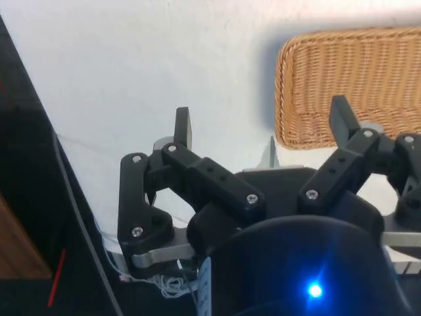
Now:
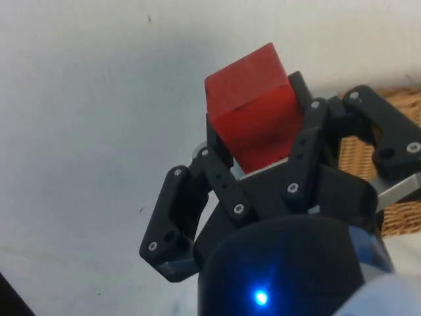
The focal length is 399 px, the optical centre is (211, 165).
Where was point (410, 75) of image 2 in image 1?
[396, 17]
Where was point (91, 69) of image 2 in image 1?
out of view
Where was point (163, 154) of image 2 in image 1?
[208, 68]
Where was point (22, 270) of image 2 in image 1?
[87, 160]
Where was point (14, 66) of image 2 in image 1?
out of view
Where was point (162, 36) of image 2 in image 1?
out of view
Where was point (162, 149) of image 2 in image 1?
[207, 63]
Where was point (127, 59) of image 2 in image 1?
out of view
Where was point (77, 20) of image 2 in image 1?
out of view
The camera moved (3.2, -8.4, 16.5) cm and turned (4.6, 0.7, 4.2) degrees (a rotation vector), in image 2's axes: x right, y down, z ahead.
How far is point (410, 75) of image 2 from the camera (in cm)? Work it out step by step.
Same point in image 1: (396, 17)
Lens distortion: small
Without the rotation = (396, 17) rotated by (-4.6, -0.7, -4.2) degrees = (375, 41)
Shift in x = 375 - 410 = -35 px
Pixels from centre = 375 - 211 = 164 px
Depth = (focal length * move right - pixels from centre * move ahead) / shift = (399 * 3.2 - 164 * 16.5) / (-35) = (1276.8 - 2706) / (-35) = -1429.2 / (-35) = 40.8 cm
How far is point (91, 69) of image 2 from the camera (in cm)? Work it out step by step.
Same point in image 1: out of view, so can't triangulate
Depth by eye ~ 37.9 cm
